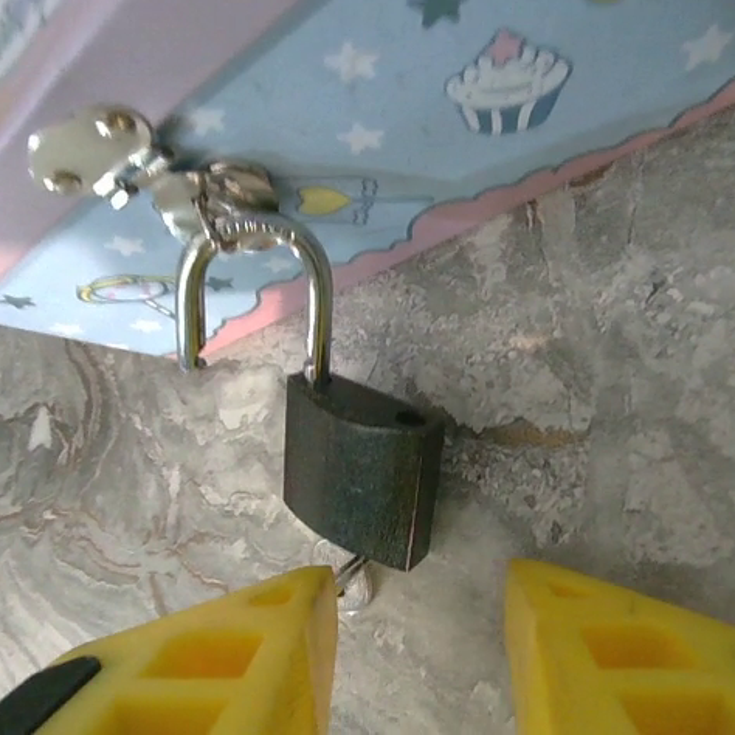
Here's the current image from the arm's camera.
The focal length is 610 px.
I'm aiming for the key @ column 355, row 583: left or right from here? left
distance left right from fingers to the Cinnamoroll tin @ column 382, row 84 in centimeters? left by 0.5
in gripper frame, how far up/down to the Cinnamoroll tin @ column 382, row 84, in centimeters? up by 7.1
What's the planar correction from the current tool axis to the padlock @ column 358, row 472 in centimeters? left by 1.0, up by 1.3
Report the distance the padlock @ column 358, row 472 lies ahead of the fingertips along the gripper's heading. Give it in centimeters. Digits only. 1.3
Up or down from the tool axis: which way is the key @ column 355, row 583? down
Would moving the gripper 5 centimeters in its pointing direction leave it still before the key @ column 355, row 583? nope
